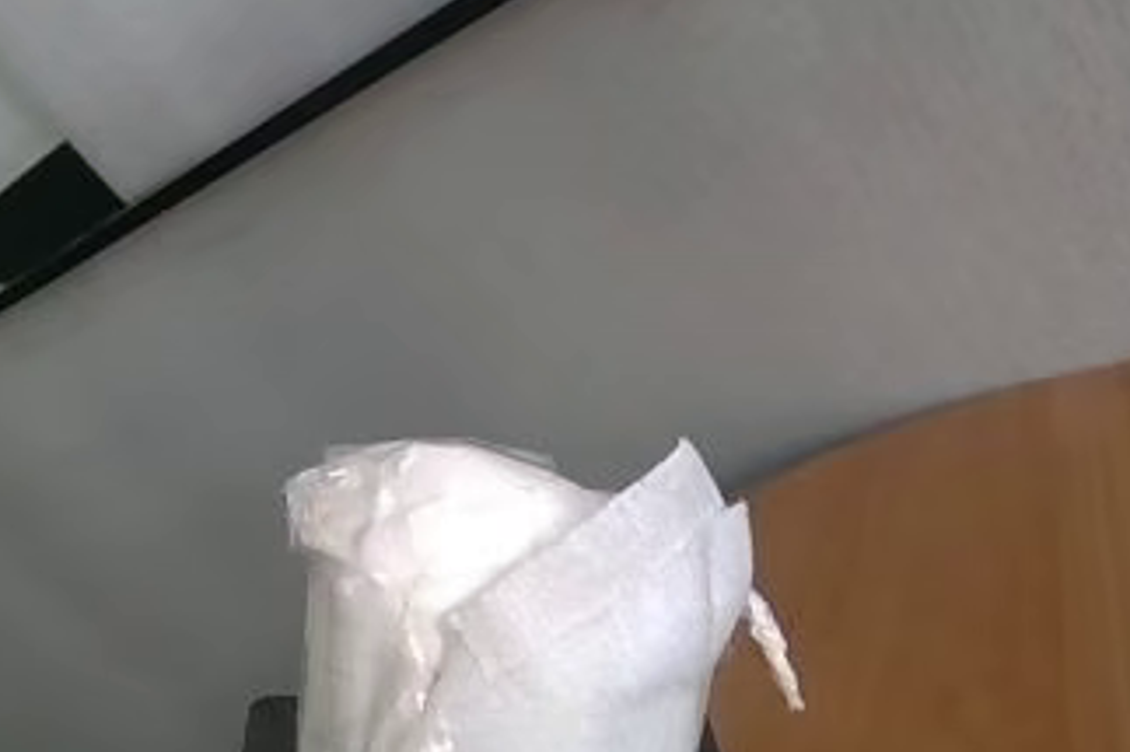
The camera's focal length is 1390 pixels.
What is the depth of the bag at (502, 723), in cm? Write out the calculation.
True size ~ 4.1 cm
Opposite edges: (300, 731), (706, 716)
Apparent size = sqrt((706 - 300)**2 + (731 - 716)**2) = 406 px
Distance from the camera = focal length * true size / apparent size = 1390 * 4.1 / 406 = 14.0 cm
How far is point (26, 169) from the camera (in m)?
0.762
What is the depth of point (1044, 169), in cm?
47.0
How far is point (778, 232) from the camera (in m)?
0.546
